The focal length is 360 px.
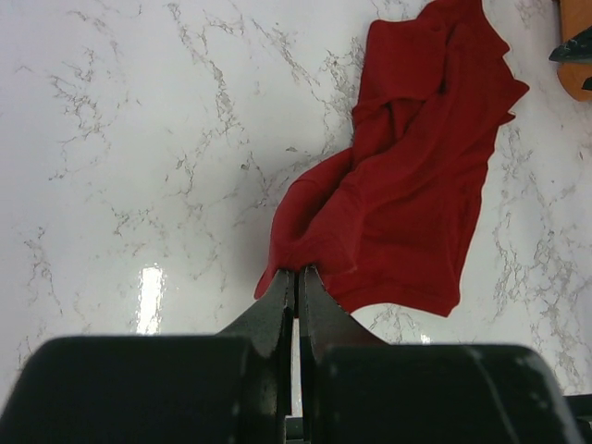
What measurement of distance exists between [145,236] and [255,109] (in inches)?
7.71

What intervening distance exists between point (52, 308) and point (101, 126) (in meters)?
0.20

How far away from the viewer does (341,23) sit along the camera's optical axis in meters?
0.49

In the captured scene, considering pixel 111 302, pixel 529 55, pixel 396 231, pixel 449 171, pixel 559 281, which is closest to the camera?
pixel 111 302

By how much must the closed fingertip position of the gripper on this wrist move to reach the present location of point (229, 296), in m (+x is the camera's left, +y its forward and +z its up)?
(0.077, 0.250, -0.062)

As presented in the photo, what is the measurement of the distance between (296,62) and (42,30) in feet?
0.93

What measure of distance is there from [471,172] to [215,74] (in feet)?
1.20

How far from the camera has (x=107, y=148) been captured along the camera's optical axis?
1.273ft

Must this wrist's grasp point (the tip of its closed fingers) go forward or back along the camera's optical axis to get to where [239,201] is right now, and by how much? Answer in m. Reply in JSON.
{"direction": "forward", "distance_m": 0.268}

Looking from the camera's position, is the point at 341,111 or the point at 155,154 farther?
the point at 341,111

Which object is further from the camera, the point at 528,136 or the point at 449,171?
the point at 528,136

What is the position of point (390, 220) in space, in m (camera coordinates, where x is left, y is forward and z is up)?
(-0.109, 0.442, 0.003)

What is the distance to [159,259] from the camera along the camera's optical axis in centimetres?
38.5

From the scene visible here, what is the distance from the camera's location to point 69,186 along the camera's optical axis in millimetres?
373

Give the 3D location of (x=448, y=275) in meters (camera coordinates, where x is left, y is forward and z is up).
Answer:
(-0.180, 0.443, -0.063)

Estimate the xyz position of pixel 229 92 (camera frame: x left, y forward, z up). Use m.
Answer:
(0.086, 0.434, 0.158)

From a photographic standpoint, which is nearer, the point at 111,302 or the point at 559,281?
the point at 111,302

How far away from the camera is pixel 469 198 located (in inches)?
19.50

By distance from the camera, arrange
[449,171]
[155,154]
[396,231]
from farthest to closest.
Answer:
[449,171] → [396,231] → [155,154]

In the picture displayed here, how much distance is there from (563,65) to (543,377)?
729mm

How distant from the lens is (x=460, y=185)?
1.622 ft

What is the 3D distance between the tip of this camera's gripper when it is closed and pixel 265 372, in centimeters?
10.4

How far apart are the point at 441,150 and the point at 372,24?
19.5 cm

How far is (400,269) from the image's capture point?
17.28 inches

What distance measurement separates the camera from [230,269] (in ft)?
1.32

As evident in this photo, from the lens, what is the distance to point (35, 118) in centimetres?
37.3

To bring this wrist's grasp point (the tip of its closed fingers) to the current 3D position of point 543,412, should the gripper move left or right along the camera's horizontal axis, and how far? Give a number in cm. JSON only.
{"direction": "right", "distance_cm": 2.2}
